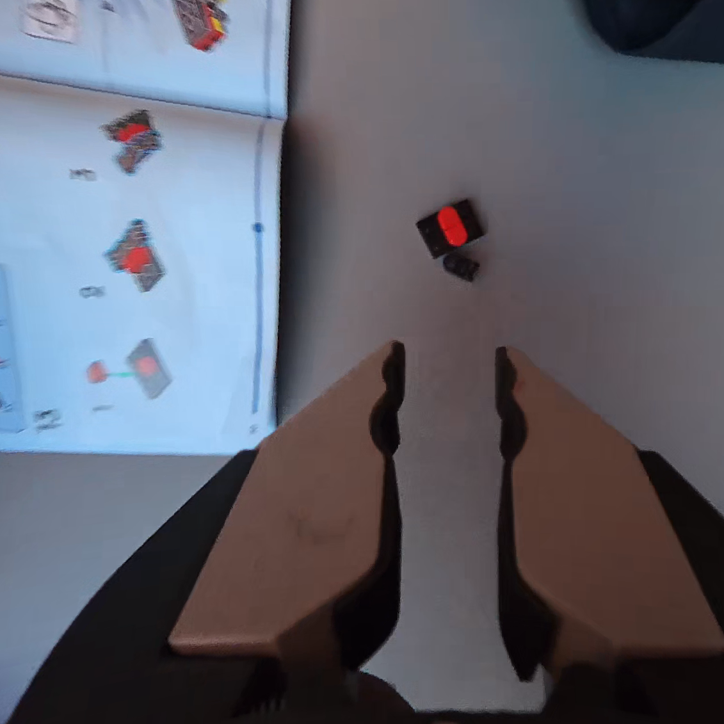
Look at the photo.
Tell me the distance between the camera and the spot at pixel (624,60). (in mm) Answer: ~225 millimeters
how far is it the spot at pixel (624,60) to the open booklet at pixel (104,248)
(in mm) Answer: ~226 millimeters
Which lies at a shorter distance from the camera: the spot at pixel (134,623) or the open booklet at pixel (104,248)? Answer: the spot at pixel (134,623)
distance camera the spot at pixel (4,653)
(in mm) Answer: ~193 millimeters
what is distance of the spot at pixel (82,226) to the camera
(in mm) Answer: ~185 millimeters
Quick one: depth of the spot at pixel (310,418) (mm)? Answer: ~104 millimeters
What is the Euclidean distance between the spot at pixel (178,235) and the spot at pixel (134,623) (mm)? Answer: ~141 millimeters
